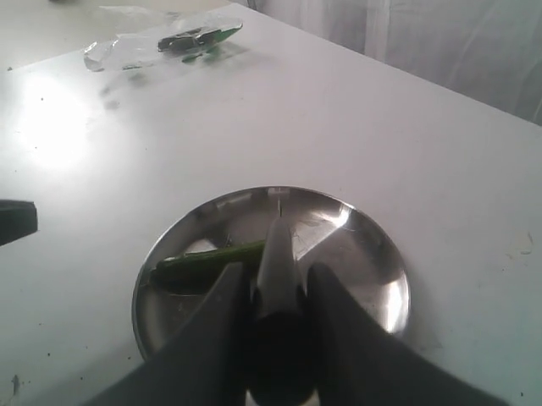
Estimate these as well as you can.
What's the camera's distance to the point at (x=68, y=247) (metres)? 0.454
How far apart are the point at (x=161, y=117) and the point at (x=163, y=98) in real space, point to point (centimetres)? 6.1
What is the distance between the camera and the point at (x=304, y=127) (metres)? 0.624
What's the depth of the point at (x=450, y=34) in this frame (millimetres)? 722
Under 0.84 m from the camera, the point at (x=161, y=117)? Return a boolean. true
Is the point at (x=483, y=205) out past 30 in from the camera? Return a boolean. false
